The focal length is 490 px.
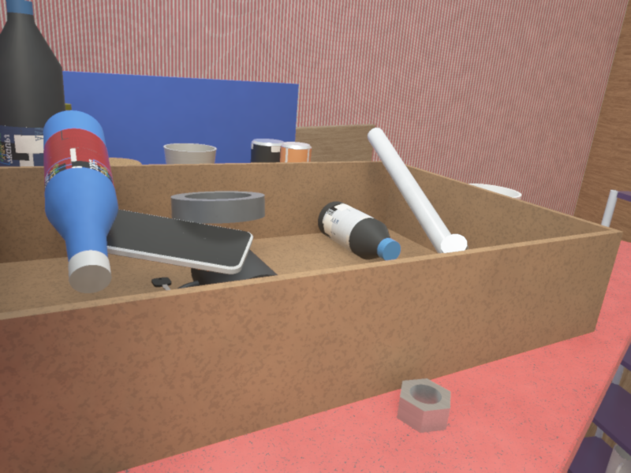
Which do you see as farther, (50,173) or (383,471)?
(50,173)

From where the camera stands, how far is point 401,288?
0.389 metres

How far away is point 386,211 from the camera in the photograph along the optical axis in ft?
2.845

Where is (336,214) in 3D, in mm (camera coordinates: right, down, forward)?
(32, -34, 744)

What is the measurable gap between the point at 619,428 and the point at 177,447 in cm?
144.6

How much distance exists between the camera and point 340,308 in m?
0.365

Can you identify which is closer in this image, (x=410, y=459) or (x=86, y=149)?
(x=410, y=459)

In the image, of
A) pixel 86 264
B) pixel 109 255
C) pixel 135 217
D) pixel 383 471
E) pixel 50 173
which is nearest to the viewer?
pixel 383 471

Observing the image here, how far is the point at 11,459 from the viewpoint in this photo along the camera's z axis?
0.922 ft

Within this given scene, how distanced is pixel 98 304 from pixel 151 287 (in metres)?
0.300

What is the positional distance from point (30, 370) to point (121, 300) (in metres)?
0.059

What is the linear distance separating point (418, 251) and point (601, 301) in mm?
275

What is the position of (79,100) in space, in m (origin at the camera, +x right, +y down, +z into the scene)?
(-0.449, -0.258, 0.935)

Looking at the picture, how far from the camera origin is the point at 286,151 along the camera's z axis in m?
0.832

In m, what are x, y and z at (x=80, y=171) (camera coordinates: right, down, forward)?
(-0.210, -0.058, 0.439)

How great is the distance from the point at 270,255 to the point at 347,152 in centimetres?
170.1

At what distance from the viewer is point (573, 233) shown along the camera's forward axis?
22.19 inches

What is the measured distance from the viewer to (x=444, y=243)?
525 mm

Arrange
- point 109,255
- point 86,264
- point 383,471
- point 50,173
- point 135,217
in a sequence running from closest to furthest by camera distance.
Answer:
point 383,471 < point 86,264 < point 50,173 < point 135,217 < point 109,255

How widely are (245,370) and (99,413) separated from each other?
94 millimetres

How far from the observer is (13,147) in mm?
651

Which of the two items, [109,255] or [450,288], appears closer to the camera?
[450,288]

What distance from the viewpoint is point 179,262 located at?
45.3 centimetres
